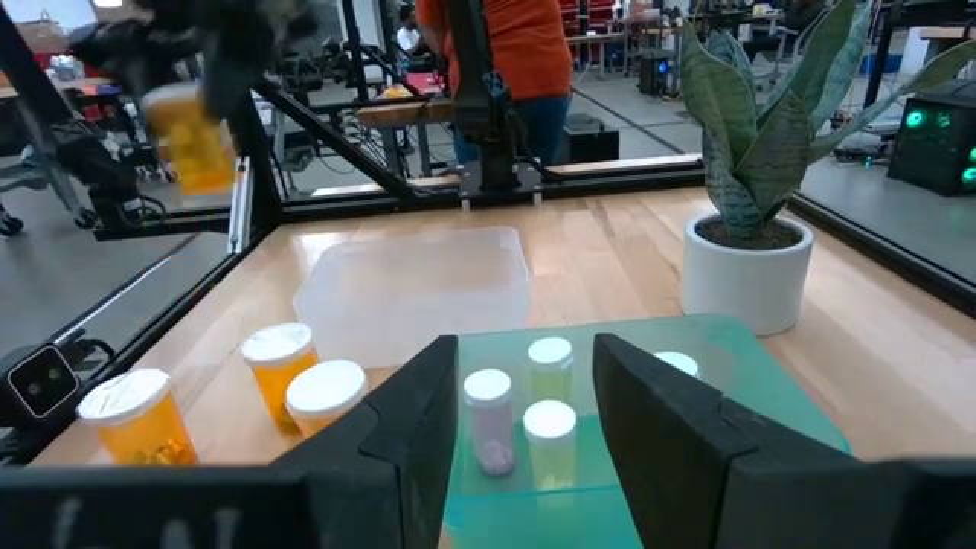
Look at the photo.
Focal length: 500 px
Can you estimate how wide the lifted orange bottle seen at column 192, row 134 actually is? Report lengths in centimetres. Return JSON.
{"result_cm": 4.3}
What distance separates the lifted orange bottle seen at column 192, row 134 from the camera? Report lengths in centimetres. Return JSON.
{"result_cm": 31.5}
